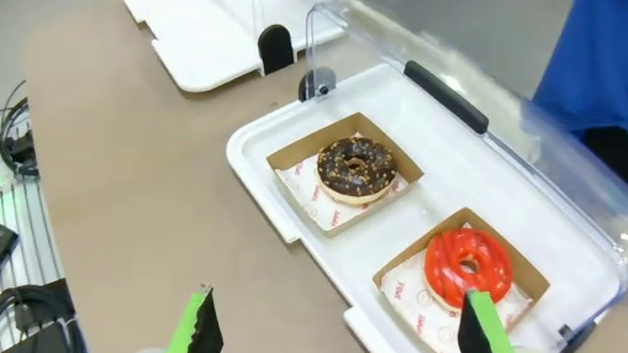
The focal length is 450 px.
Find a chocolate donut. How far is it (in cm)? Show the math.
Pixel: (355, 168)
Endpoints: (317, 170), (395, 170)
Size in the image = 395 - 317 = 78 px
Real size: about 9.1 cm
Distance from the camera = focal length * real size / size in the image = 450 * 9.1 / 78 = 52.5 cm
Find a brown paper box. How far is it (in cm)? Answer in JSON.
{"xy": [306, 147], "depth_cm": 55.2}
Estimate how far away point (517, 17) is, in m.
2.415
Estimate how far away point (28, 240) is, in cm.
66.7
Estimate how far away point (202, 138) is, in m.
0.598
